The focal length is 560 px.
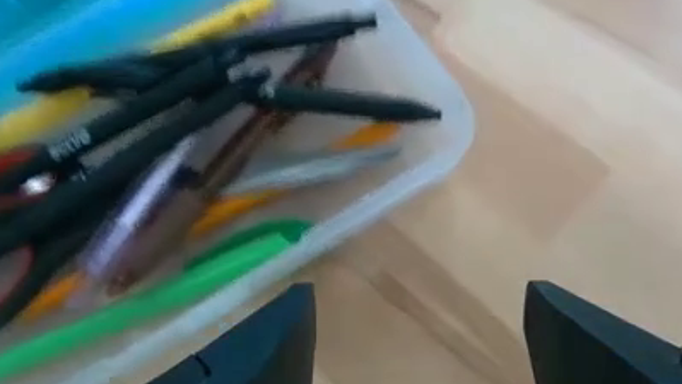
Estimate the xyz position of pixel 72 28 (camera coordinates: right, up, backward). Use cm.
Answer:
(-10.3, 6.3, -22.4)

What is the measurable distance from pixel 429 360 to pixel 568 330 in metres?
0.114

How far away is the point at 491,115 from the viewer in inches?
8.80

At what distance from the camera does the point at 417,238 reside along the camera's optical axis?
0.209m

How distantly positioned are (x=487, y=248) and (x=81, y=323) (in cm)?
15.1

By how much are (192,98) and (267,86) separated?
2.9 centimetres

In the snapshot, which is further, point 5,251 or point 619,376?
point 5,251

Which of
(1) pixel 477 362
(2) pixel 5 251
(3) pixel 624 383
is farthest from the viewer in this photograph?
(2) pixel 5 251

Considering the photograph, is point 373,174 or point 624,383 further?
point 373,174

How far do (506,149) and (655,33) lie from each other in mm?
83

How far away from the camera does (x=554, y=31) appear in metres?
0.234

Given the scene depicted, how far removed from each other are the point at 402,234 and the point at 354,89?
6.6cm

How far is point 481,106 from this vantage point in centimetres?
22.6

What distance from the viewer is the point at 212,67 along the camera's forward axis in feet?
0.713

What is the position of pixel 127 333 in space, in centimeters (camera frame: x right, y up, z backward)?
(-7.9, -5.3, -21.0)

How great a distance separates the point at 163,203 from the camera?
0.208 m

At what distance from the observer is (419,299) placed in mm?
201

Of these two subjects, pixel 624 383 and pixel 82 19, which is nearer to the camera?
pixel 624 383

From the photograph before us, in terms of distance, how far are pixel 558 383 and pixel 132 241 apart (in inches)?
6.23

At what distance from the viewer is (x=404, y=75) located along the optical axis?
0.235m

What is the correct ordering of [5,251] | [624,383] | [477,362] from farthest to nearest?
[5,251] → [477,362] → [624,383]

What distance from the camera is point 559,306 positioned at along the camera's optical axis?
0.090 m

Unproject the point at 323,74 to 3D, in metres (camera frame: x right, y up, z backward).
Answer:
(-0.007, 0.049, -0.234)
